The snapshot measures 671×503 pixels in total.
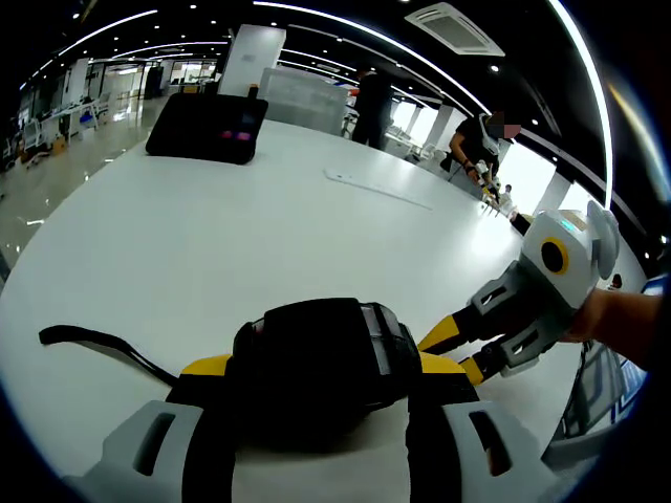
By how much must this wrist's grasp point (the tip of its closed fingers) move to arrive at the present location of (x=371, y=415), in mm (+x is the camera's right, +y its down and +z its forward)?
(27, 59, 14)

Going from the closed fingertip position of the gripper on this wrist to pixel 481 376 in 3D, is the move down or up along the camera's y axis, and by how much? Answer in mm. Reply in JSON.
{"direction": "down", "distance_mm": 47}

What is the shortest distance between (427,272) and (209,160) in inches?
16.67

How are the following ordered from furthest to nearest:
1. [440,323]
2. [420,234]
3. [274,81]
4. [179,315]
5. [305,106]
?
[305,106] → [274,81] → [420,234] → [440,323] → [179,315]

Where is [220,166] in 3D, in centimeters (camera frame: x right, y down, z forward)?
(-19.9, -16.3, 34.7)

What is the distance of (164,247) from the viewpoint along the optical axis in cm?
18.0

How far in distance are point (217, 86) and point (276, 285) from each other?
209.39 inches

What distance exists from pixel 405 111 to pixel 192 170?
6895 mm

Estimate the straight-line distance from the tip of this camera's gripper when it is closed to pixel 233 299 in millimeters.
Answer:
103

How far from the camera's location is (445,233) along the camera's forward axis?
1.471 feet

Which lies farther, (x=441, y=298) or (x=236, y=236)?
(x=441, y=298)

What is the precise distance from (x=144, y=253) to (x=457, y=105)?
6.624 m

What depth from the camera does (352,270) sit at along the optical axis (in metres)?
0.247

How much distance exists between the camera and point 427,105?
490.5cm

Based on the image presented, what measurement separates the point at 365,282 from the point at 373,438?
159mm

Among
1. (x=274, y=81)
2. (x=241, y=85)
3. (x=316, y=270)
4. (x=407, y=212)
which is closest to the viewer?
(x=316, y=270)

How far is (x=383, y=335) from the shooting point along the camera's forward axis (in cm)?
7.8

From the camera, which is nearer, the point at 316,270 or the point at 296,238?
the point at 316,270

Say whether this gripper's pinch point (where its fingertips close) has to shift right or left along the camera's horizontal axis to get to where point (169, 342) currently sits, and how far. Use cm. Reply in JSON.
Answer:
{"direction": "left", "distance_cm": 11.7}

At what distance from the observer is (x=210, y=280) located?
17.6 cm

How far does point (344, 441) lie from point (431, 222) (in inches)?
18.36

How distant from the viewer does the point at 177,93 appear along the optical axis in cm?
28.4

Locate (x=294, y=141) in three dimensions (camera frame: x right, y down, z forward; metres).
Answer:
(-0.110, -0.353, 0.622)

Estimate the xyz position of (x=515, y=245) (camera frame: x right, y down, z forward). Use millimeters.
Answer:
(870, -45, 769)

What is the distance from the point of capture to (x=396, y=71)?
398.8 centimetres

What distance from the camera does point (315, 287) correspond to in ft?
0.692

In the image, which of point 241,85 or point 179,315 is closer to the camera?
point 179,315
